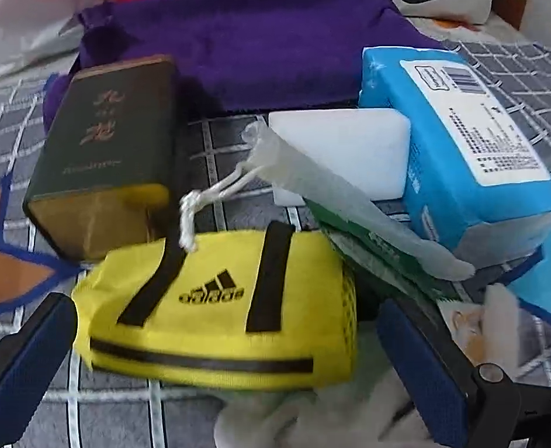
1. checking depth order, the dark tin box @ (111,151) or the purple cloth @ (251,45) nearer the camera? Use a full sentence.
From the camera's viewpoint, the closer of the dark tin box @ (111,151) and the purple cloth @ (251,45) is the dark tin box.
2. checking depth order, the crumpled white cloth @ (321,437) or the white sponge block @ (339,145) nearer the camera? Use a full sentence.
From the camera's viewpoint, the closer of the crumpled white cloth @ (321,437) and the white sponge block @ (339,145) is the crumpled white cloth.
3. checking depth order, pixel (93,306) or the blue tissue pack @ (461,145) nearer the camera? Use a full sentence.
From the camera's viewpoint, the closer of pixel (93,306) and the blue tissue pack @ (461,145) is pixel (93,306).
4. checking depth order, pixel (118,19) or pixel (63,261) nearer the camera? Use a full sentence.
From the camera's viewpoint, the closer of pixel (118,19) and pixel (63,261) is pixel (63,261).
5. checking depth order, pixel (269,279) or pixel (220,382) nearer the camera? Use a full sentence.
From the camera's viewpoint, the closer of pixel (269,279) and pixel (220,382) is pixel (220,382).
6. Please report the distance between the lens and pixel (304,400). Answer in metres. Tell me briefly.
Along the camera's viewing axis, pixel (304,400) is 0.122 m out.
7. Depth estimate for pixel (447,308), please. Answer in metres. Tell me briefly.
The depth of pixel (447,308) is 0.134 m.
